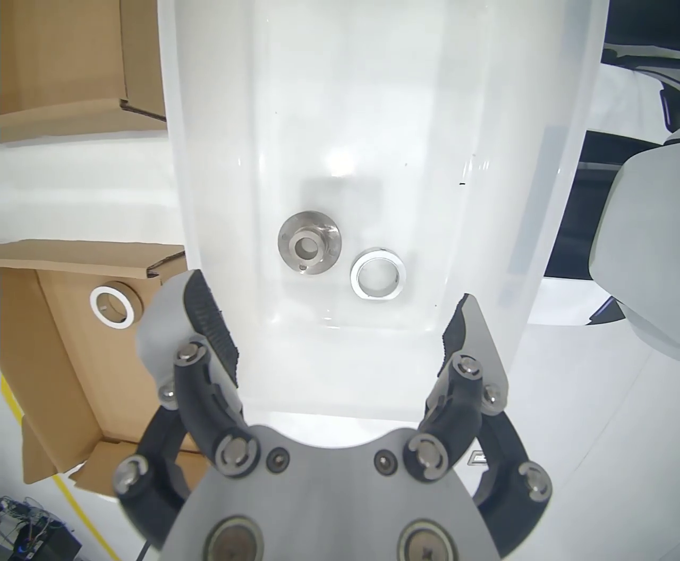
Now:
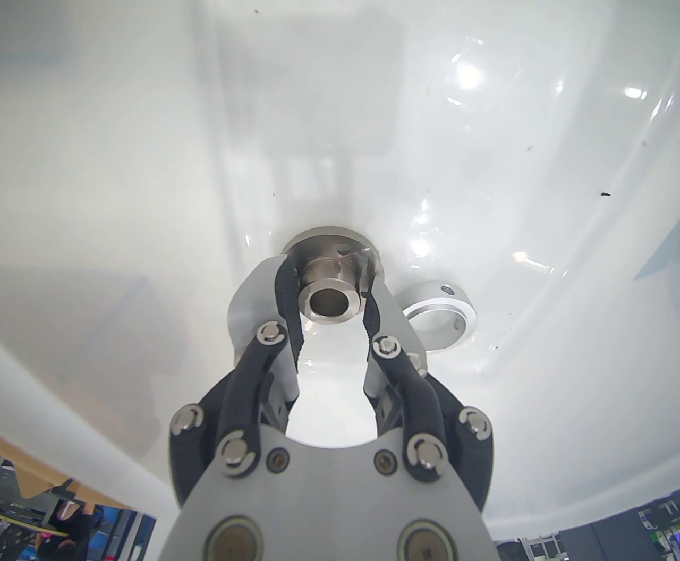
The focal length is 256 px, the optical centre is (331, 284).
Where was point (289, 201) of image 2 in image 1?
[288, 194]
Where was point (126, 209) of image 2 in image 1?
[199, 201]
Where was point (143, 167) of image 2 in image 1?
[214, 177]
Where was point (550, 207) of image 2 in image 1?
[432, 194]
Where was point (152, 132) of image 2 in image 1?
[223, 160]
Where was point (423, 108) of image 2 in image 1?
[351, 146]
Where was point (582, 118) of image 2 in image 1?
[433, 144]
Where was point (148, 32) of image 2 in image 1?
[229, 116]
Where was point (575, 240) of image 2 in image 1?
[456, 214]
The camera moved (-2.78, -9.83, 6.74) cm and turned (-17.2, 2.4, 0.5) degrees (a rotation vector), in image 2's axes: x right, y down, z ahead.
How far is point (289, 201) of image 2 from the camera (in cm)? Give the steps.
Match in image 1: (288, 194)
Lens distortion: small
Corrected for the turn = (288, 194) rotated by (17.2, -2.4, -0.5) degrees = (267, 93)
Shift in y = 93 - 201 = -108 px
Pixels from centre = 93 - 284 = -191 px
Depth = (focal length * move down - pixels from centre * move ahead) / shift = (256 * (-9.83) - (-191) * 6.74) / (-108) = (-2516.48 - (-1287.34)) / (-108) = -1229.14 / (-108) = 11.4 cm
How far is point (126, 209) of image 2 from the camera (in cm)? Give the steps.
Match in image 1: (199, 201)
Lens distortion: too large to triangulate
Depth by eye ~ 11.8 cm
